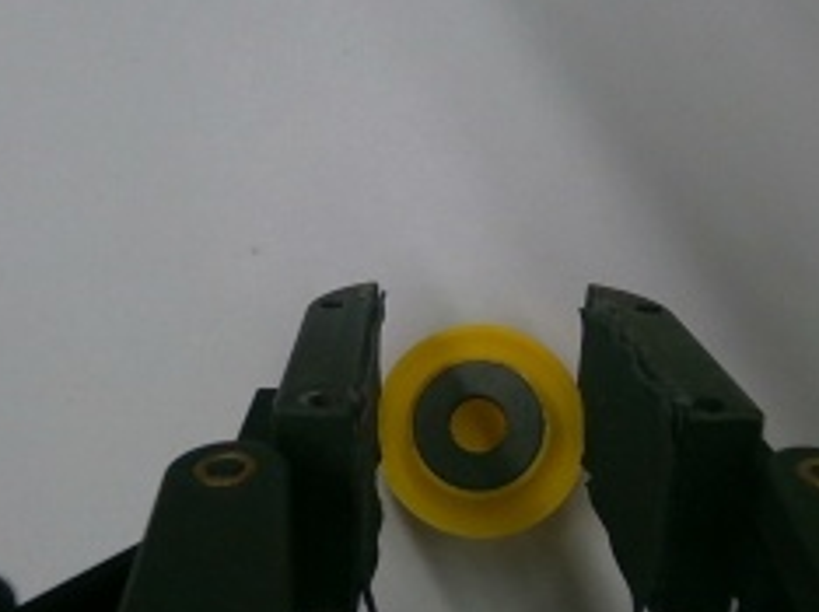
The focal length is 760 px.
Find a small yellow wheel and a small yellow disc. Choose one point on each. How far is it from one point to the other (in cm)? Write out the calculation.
Small yellow wheel: at (481, 400), depth ≈ 8.8 cm
Small yellow disc: at (495, 512), depth ≈ 8.6 cm
Gap across the image ≈ 1.2 cm
Depth gap = 8.8 − 8.6 = 0.2 cm
Distance = √(gap across the image² + depth gap²) = √(1.2² + 0.2²) = 1.2 cm
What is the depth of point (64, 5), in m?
0.16
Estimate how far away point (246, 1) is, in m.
0.16
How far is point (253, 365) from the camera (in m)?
0.13
